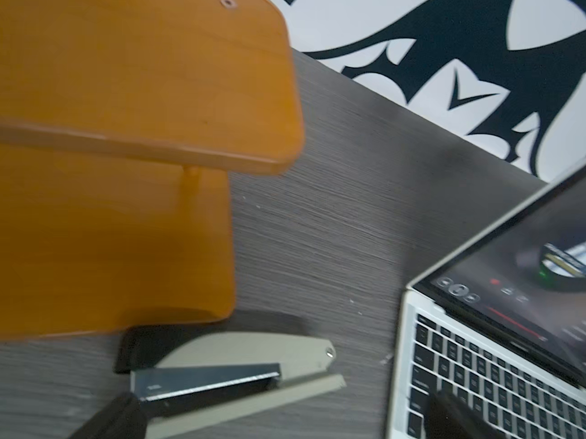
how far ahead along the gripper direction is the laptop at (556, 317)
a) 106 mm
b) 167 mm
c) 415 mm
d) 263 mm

b

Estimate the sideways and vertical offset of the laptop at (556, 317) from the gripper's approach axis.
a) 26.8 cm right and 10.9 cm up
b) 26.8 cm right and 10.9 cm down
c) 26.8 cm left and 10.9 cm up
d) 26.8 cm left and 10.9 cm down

b

